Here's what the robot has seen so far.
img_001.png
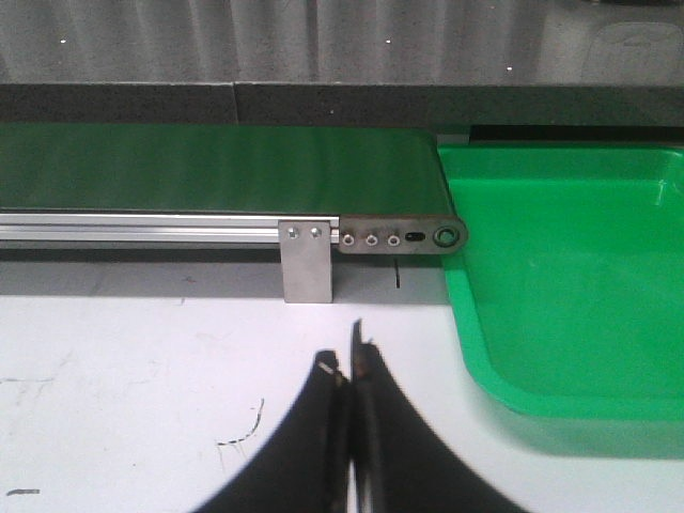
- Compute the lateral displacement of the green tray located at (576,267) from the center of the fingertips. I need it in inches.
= 6.9 right
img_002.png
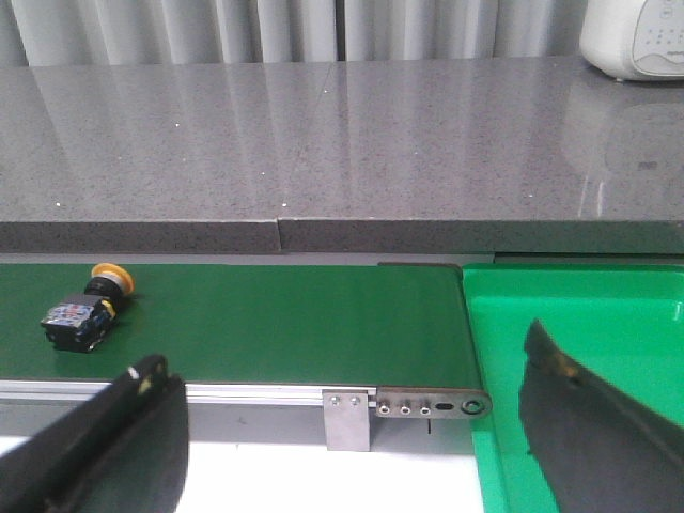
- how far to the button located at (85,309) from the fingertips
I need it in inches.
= 14.6
